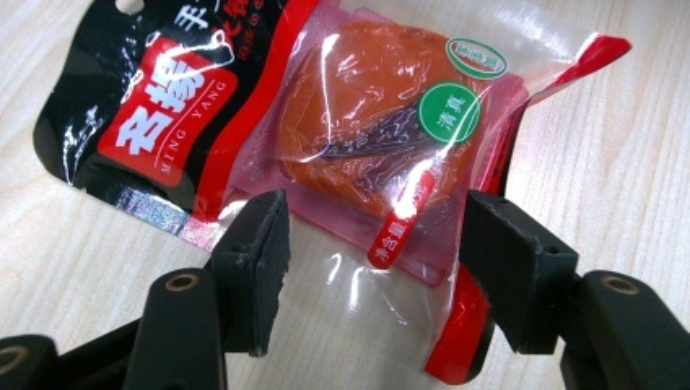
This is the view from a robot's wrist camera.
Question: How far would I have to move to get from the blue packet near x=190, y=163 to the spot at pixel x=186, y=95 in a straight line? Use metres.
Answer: Not found.

Question: For this image, determine the depth of the spot at pixel x=443, y=164. Use metres.
Answer: 0.10 m.

Question: How far does the packet near x=358, y=129 lie from the point of view of this shot? Use metres.
Answer: 0.10 m.

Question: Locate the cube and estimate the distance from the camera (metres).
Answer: Cube not found.

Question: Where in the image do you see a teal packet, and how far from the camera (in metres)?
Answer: Teal packet not visible.

